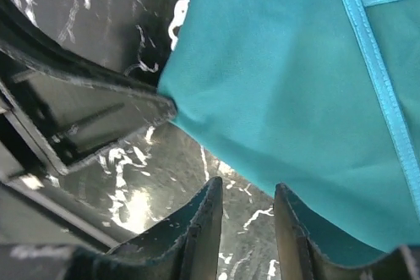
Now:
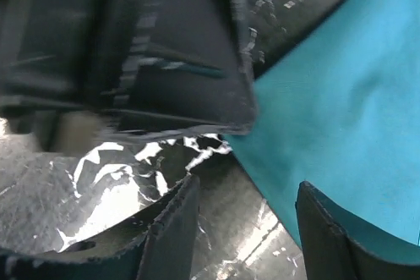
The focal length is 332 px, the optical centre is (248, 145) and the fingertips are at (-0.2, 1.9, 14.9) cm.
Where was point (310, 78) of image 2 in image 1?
[196, 46]
